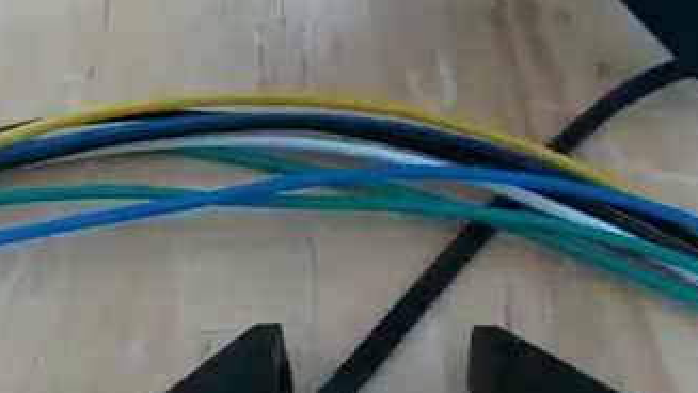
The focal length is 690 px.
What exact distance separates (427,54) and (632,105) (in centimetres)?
4.2

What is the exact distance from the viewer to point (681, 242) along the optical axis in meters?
0.123

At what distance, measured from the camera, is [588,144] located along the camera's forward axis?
137 mm

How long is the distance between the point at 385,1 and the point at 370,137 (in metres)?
0.041

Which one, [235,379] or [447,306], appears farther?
[447,306]

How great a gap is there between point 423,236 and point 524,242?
0.018 meters

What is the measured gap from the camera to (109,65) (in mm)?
141

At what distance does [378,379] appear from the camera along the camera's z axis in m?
0.107

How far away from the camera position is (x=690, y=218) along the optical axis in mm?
124

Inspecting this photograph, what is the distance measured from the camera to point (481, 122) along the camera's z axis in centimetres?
13.8

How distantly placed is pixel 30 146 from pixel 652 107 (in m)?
0.120

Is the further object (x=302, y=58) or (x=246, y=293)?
(x=302, y=58)

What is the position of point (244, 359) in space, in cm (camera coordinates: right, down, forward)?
(-1.4, 2.1, 8.8)

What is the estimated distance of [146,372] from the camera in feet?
0.346

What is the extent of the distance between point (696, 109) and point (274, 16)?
89 mm

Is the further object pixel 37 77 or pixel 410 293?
pixel 37 77

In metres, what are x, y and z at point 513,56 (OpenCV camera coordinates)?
(0.034, -0.029, 0.149)

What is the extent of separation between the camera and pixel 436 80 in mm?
144

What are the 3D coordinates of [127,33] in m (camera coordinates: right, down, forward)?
(-0.047, -0.034, 0.146)

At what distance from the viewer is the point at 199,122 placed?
12.9 cm

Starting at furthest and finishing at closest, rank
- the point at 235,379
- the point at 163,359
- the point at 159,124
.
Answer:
the point at 159,124, the point at 163,359, the point at 235,379

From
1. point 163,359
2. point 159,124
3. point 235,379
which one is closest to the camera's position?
point 235,379
